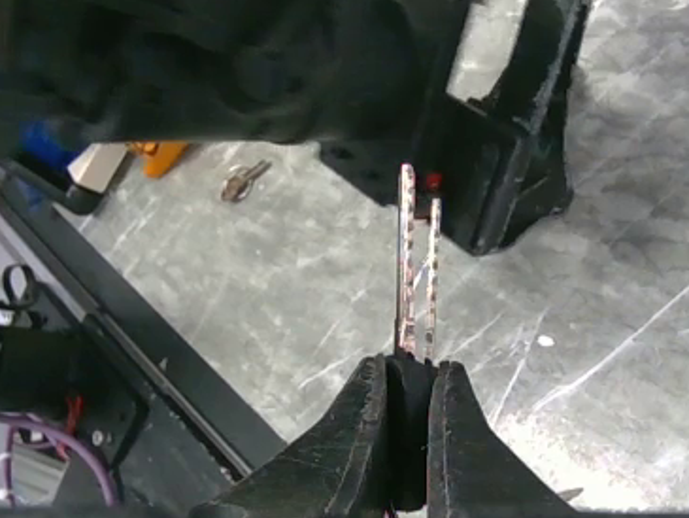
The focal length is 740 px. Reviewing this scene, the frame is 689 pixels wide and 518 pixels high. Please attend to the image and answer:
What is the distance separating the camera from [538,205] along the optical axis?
315mm

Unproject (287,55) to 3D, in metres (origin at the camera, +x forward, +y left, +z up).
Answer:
(0.205, 0.015, 0.055)

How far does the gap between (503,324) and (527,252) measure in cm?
3.8

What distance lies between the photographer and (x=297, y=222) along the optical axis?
476 millimetres

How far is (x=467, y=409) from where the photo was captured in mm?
110

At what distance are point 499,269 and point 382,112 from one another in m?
0.137

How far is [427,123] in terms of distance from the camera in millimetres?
268

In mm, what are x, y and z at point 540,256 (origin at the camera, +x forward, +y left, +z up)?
(357, -97, 1)

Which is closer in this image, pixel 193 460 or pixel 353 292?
pixel 353 292

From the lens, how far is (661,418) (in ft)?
0.989

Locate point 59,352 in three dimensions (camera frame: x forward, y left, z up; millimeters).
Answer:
(573, 208, -69)

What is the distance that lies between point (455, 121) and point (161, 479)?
34.5 cm

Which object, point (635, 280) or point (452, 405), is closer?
point (452, 405)

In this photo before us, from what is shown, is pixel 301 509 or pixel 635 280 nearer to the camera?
pixel 301 509

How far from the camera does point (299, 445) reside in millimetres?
99

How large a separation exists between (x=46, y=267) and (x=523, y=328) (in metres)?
0.463

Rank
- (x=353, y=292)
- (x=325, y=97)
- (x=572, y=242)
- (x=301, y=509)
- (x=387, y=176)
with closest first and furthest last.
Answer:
1. (x=301, y=509)
2. (x=325, y=97)
3. (x=387, y=176)
4. (x=572, y=242)
5. (x=353, y=292)

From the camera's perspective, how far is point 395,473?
0.350ft

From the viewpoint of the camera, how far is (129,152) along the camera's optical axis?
620mm

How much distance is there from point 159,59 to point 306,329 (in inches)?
10.41

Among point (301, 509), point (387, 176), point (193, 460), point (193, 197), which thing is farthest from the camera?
point (193, 197)

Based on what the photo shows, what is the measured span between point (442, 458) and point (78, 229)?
0.604m

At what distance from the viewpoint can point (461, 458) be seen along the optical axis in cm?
9.0
